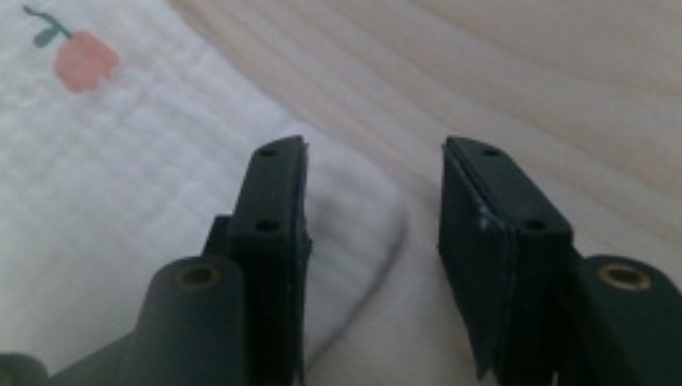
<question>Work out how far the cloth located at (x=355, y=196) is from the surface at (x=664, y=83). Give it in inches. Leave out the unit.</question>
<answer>2.8</answer>
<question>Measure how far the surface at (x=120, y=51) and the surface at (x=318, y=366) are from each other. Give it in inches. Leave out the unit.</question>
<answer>3.4</answer>
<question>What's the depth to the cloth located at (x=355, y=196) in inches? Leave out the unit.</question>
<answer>4.7</answer>
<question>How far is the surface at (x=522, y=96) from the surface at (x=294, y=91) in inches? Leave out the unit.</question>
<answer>2.0</answer>
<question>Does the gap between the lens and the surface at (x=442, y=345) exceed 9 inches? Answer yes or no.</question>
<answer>No</answer>
